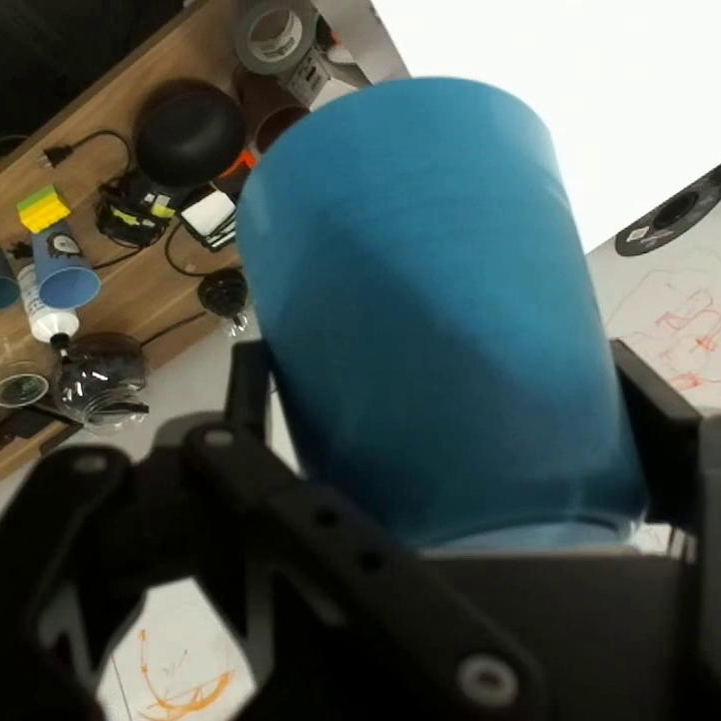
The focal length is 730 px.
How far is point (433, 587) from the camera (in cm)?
7.9
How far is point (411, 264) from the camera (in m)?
0.13
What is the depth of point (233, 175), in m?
1.02
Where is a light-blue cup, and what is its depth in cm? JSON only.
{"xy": [415, 263], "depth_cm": 13.2}
